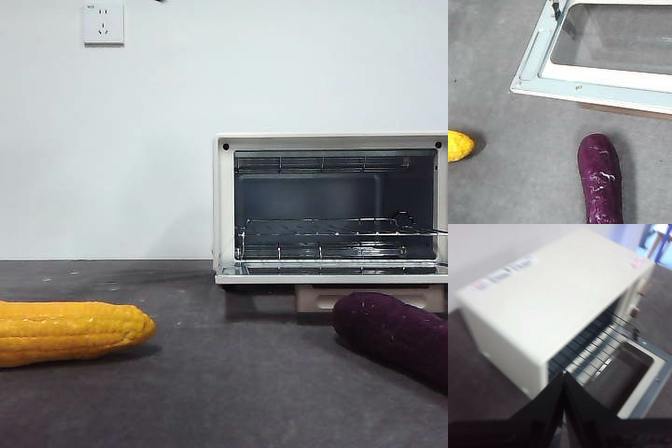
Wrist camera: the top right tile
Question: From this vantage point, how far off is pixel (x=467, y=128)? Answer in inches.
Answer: Approx. 20.7 in

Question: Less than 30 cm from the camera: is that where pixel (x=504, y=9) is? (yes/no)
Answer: No

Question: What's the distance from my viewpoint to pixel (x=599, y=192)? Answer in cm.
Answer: Approx. 37.9 cm

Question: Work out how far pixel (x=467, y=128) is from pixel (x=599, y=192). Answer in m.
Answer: Approx. 0.217 m

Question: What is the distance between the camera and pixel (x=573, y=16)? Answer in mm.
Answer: Approx. 533 mm

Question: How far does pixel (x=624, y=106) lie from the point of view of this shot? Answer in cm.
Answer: Approx. 40.9 cm

